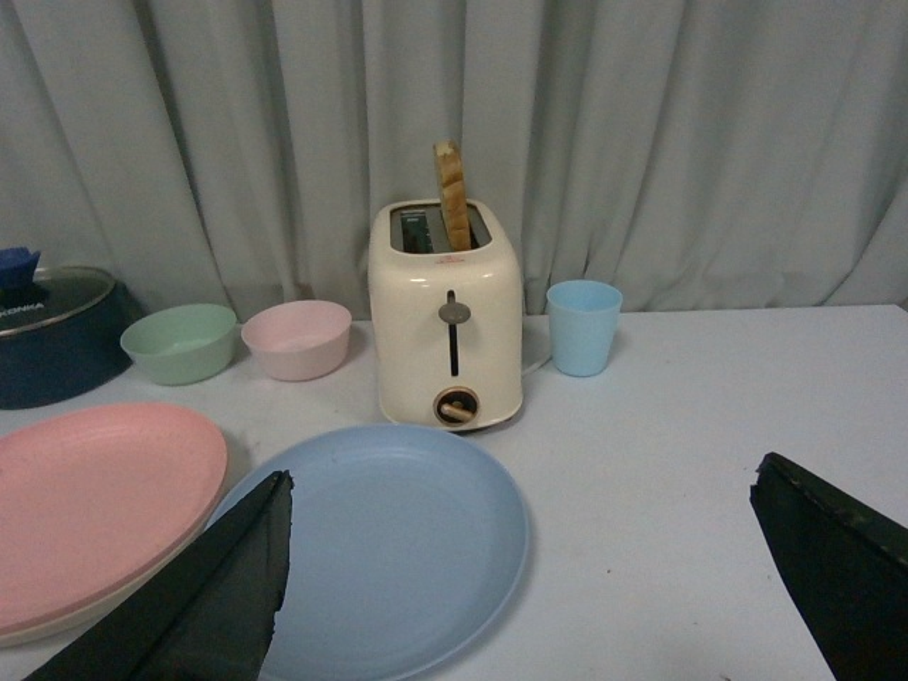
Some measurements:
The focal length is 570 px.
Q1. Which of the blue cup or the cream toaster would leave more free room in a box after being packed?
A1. the blue cup

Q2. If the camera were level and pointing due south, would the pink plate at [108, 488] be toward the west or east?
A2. east

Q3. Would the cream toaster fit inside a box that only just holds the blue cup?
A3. no

